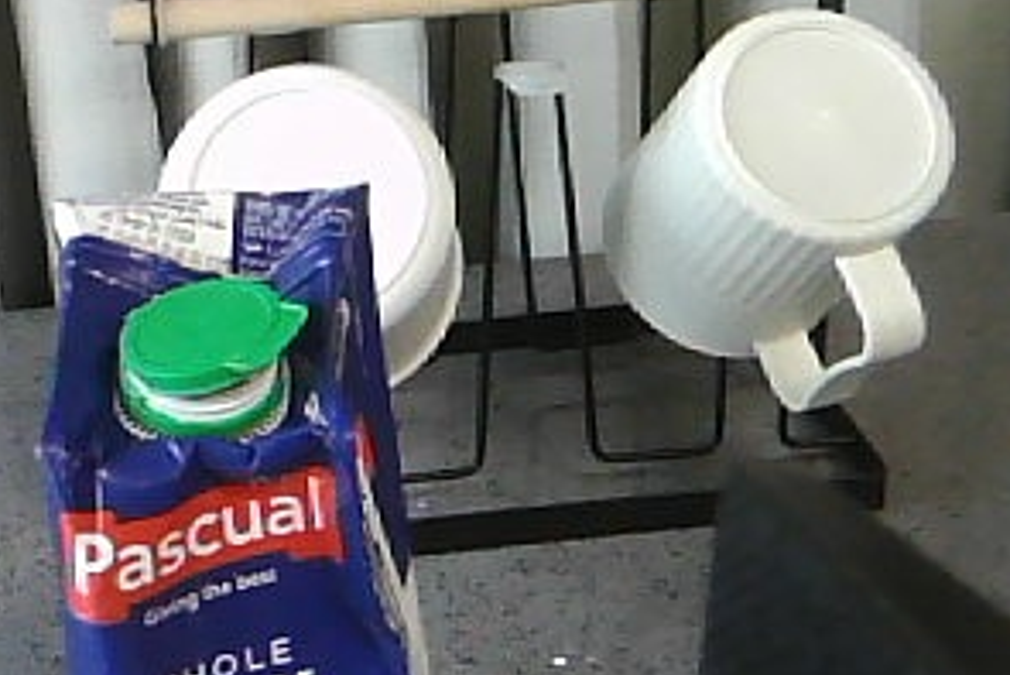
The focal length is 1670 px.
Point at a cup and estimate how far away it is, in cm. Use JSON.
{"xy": [761, 207], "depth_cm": 46.3}
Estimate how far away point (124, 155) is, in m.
0.686
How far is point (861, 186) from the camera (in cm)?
46.9
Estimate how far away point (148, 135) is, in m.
0.680
